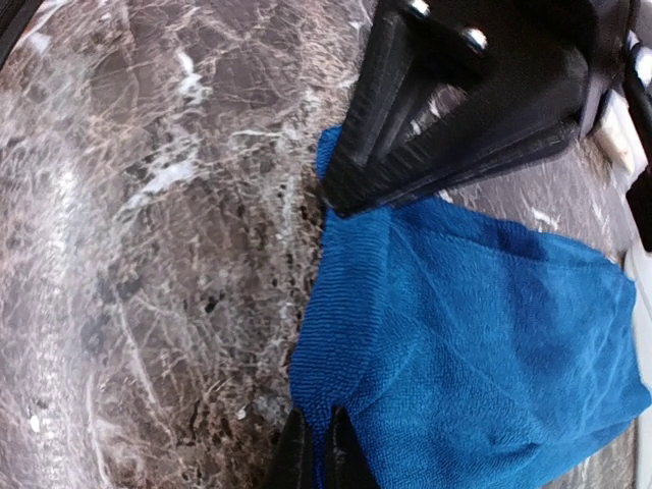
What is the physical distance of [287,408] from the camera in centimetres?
10.2

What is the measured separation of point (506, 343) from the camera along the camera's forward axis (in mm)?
148

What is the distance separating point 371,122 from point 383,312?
0.214ft

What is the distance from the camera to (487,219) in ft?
0.562

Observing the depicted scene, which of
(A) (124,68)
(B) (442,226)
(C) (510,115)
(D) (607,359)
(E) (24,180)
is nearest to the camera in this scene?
(C) (510,115)

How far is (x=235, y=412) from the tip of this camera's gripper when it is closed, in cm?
2.5

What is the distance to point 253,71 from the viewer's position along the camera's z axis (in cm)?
13.7

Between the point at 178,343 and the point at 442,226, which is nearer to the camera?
the point at 178,343

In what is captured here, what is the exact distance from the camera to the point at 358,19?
0.187 m

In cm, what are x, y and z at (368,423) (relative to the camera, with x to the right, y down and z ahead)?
(1.8, 6.1, 10.8)

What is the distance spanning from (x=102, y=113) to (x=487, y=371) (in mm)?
188

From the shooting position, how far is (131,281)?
0.308ft

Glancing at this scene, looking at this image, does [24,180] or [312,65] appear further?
[312,65]

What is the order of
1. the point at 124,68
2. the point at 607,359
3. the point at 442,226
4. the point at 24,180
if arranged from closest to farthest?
the point at 24,180 → the point at 124,68 → the point at 442,226 → the point at 607,359

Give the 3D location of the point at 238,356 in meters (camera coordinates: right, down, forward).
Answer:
(-0.024, 0.034, 0.101)

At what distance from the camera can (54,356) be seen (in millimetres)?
77

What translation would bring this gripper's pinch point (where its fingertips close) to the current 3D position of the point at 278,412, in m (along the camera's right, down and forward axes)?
(-0.012, 0.000, 0.007)

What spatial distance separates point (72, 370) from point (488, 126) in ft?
0.410

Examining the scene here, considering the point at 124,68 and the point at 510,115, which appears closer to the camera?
the point at 510,115

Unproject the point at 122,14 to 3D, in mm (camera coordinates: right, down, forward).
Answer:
(-88, -105, 118)

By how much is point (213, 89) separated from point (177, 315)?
0.290 ft

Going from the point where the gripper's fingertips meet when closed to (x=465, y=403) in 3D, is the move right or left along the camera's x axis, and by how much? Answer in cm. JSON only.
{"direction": "right", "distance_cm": 6.1}

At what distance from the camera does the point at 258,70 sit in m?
0.139

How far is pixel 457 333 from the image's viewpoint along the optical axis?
0.447ft

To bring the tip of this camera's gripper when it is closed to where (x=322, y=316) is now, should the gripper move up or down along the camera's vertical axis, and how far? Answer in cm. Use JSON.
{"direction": "up", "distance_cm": 2.9}

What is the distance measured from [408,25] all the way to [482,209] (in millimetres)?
120

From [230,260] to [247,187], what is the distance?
0.089 feet
